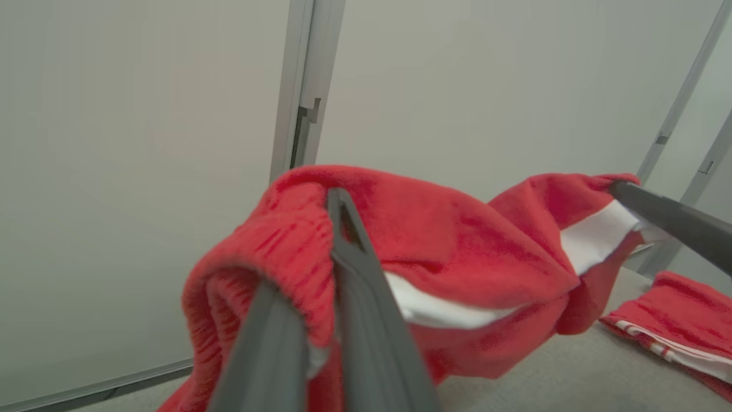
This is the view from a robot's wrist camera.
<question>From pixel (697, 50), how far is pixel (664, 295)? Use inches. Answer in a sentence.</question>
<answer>Taking depth into account, pixel (697, 50) and pixel (664, 295) are 31.2 inches apart.</answer>
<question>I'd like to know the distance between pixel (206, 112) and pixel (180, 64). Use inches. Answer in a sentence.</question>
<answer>Measured in 3D, the distance from pixel (206, 112) to pixel (180, 64) is 2.4 inches.</answer>
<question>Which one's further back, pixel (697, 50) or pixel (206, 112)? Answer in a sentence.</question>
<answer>Ranking pixel (697, 50) and pixel (206, 112) by depth, the farther comes out as pixel (697, 50).</answer>
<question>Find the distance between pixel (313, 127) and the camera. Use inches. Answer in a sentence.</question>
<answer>Looking through the camera, pixel (313, 127) is about 18.7 inches away.</answer>
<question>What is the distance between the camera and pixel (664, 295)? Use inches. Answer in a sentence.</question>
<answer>The scene depth at pixel (664, 295) is 18.3 inches.</answer>
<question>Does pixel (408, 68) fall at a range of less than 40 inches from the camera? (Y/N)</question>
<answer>Y</answer>
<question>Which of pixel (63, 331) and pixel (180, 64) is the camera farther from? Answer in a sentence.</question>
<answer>Of pixel (63, 331) and pixel (180, 64), the one sitting further away is pixel (63, 331).</answer>
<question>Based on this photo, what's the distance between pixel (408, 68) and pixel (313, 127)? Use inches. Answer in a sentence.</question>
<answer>distance from pixel (408, 68) to pixel (313, 127) is roughly 6.4 inches</answer>
